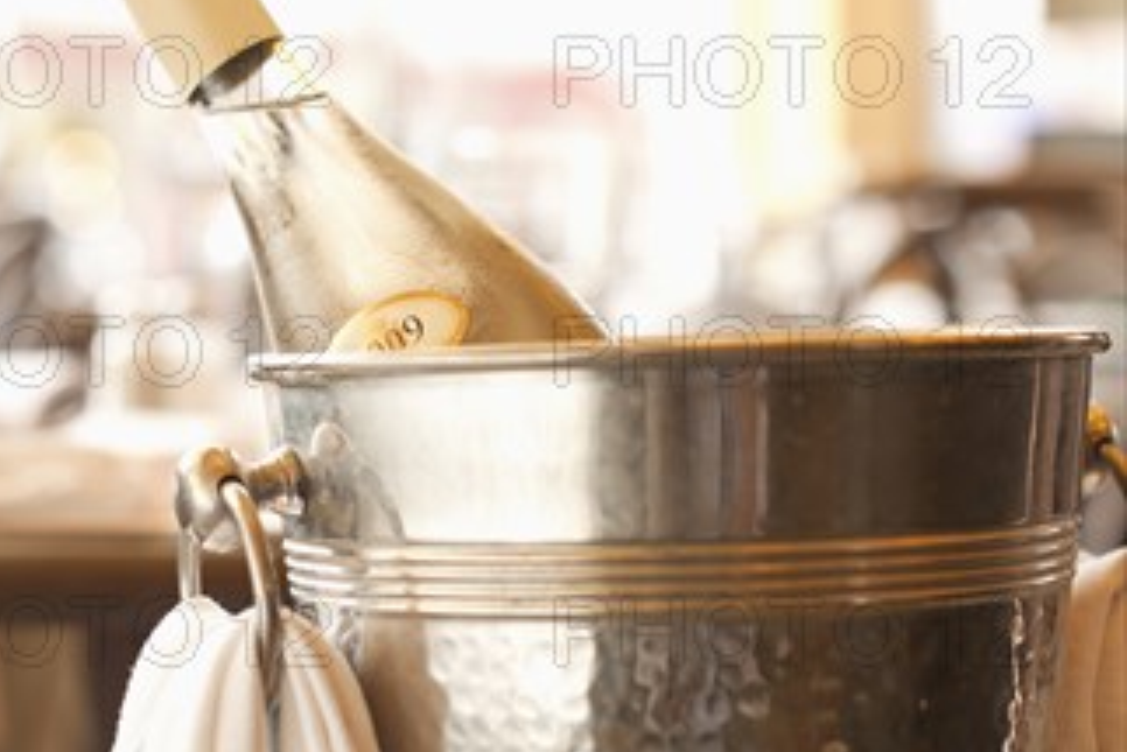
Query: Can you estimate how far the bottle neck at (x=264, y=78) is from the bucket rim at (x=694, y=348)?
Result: Around 24.2 cm.
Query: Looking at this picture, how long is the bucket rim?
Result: Around 17.6 cm.
